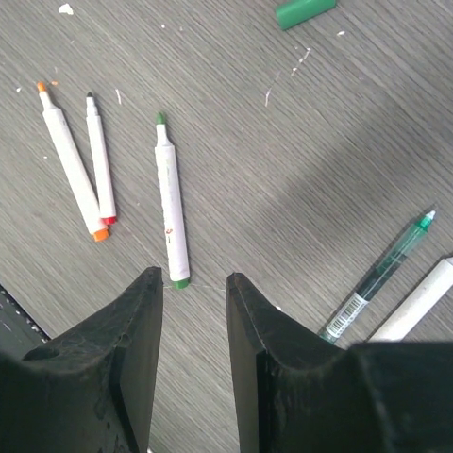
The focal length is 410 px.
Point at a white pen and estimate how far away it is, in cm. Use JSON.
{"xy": [54, 115], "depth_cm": 26.8}
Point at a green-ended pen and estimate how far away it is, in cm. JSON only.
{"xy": [407, 243], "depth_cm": 22.6}
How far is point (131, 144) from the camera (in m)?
0.267
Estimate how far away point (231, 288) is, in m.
0.125
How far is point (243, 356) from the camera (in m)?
0.089
